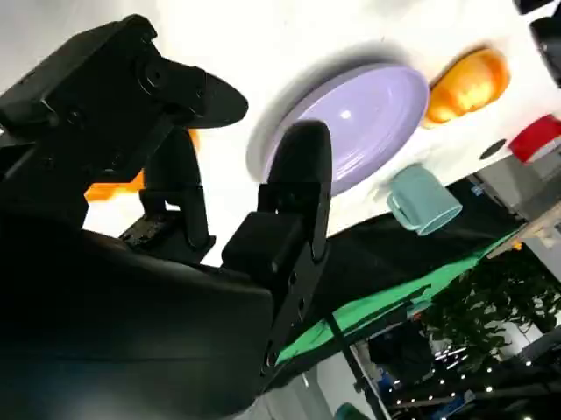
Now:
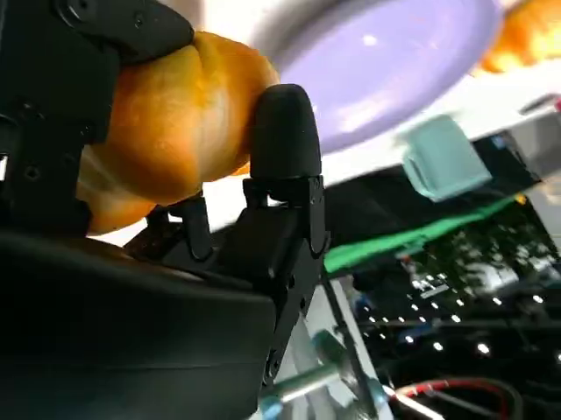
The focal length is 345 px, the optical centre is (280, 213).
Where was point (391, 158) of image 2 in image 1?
[379, 207]
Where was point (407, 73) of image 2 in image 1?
[374, 130]
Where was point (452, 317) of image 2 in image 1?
[483, 387]
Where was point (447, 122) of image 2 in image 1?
[418, 168]
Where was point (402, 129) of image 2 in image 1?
[383, 178]
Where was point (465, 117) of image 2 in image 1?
[432, 163]
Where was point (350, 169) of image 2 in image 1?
[345, 219]
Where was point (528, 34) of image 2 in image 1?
[454, 95]
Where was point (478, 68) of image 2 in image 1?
[426, 122]
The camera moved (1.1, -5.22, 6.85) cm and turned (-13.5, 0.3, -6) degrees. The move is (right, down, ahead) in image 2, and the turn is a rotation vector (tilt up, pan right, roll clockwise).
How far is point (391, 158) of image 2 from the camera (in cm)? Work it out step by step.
Match in image 1: (379, 207)
Lens distortion: small
Without the rotation = (379, 207) rotated by (13.5, -0.3, 6) degrees = (384, 135)
Parallax in y = 135 - 158 = -23 px
Pixels from centre = 135 - 213 = -78 px
Depth = (focal length * move down - pixels from centre * move ahead) / parallax = (345 * (-5.22) - (-78) * 6.85) / (-23) = (-1800.9 - (-534.3)) / (-23) = -1266.6 / (-23) = 55.1 cm
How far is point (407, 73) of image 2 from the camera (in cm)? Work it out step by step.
Match in image 1: (374, 130)
Lens distortion: small
Without the rotation = (374, 130) rotated by (13.5, -0.3, 6) degrees = (394, 49)
Parallax in y = 49 - 73 = -24 px
Pixels from centre = 49 - 213 = -164 px
Depth = (focal length * move down - pixels from centre * move ahead) / parallax = (345 * (-5.22) - (-164) * 6.85) / (-24) = (-1800.9 - (-1123.4)) / (-24) = -677.5 / (-24) = 28.2 cm
